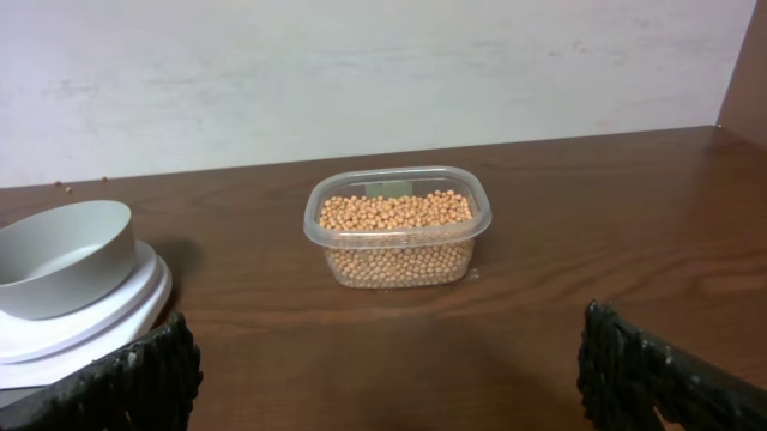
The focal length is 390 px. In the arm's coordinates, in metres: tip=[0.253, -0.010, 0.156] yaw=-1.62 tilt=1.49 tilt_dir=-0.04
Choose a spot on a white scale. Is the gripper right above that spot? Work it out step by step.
White scale: at (49, 346)
Spot straight below the gripper: below the image
Gap right in the image: about -0.255 m
Gap up in the image: about 0.129 m
Image right, in the arm's axes = (cos(yaw), sin(yaw)) = (cos(-1.62), sin(-1.62)) = (-0.049, -0.999)
Image up, in the arm's axes = (-sin(yaw), cos(yaw)) = (0.999, -0.049)
Move = gap right * image right + gap up * image up = -0.255 * (-0.049, -0.999) + 0.129 * (0.999, -0.049) = (0.141, 0.248) m
New position = tip + move = (0.253, -0.010) + (0.141, 0.248) = (0.394, 0.238) m
Distance to move = sqrt(0.141^2 + 0.248^2) = 0.285 m
Lined up (within 0.02 m)? 0.285 >= 0.02, so no
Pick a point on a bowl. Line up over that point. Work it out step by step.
Bowl: at (67, 249)
Spot straight below the gripper: below the image
Gap right in the image: about -0.305 m
Gap up in the image: about 0.227 m
Image right, in the arm's axes = (cos(yaw), sin(yaw)) = (cos(-1.62), sin(-1.62)) = (-0.049, -0.999)
Image up, in the arm's axes = (-sin(yaw), cos(yaw)) = (0.999, -0.049)
Move = gap right * image right + gap up * image up = -0.305 * (-0.049, -0.999) + 0.227 * (0.999, -0.049) = (0.242, 0.294) m
New position = tip + move = (0.253, -0.010) + (0.242, 0.294) = (0.495, 0.284) m
Distance to move = sqrt(0.242^2 + 0.294^2) = 0.381 m
Lined up before the move (within 0.02 m)? 0.381 >= 0.02, so no
